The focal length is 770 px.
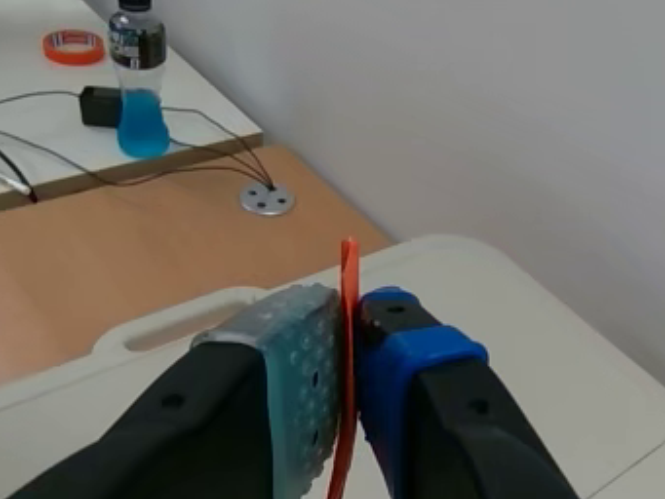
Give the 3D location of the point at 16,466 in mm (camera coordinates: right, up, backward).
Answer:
(-184, -128, -462)

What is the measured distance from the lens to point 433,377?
0.10 metres

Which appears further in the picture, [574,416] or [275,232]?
[275,232]

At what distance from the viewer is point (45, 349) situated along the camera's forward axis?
2.699 ft

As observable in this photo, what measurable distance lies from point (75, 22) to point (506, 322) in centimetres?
107.8

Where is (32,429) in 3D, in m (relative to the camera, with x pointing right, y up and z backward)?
(-0.182, -0.111, -0.482)

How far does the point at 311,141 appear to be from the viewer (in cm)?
112.6

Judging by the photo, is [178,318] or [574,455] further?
[178,318]

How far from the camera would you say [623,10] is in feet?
2.15

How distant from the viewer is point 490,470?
7.5cm

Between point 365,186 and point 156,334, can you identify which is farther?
point 365,186

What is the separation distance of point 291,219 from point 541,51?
16.65 inches

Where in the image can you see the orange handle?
[350, 295]

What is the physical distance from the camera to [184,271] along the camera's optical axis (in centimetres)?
93.8

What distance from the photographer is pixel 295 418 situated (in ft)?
0.37

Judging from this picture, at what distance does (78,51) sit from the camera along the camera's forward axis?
4.238 feet

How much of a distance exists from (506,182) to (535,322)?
0.874 ft

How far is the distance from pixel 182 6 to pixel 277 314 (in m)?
1.29
